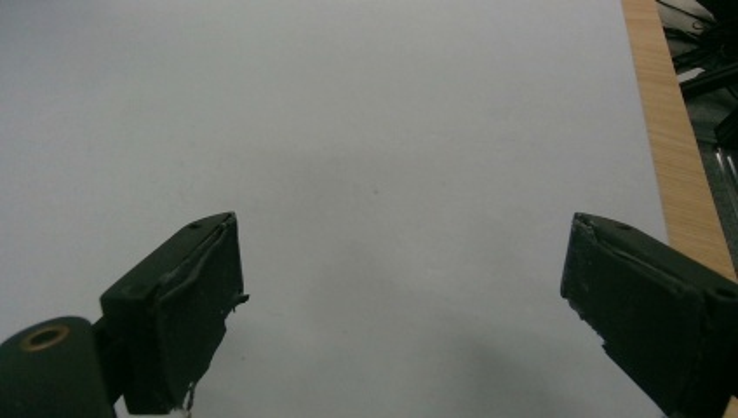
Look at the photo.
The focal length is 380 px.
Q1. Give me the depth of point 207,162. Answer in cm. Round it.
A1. 16 centimetres.

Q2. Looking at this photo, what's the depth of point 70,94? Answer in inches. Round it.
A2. 7 inches.

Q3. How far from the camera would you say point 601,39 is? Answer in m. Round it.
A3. 0.23 metres.

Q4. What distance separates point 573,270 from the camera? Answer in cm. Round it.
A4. 9 centimetres.

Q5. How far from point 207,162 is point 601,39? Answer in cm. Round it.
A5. 23 centimetres.

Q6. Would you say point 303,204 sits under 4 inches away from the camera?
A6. No.

